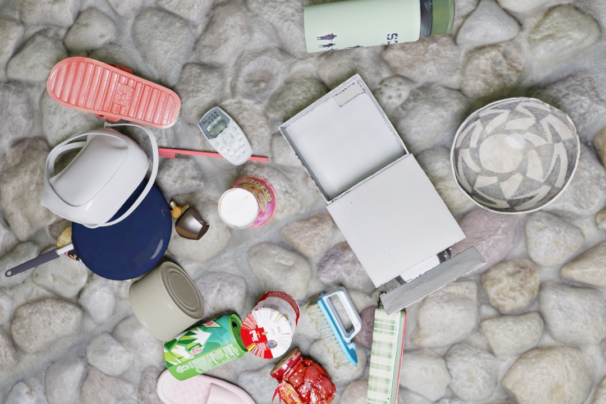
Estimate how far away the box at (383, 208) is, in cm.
85.1
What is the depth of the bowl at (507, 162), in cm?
80.5
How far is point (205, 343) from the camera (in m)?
0.916
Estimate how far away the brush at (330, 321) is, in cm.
91.0
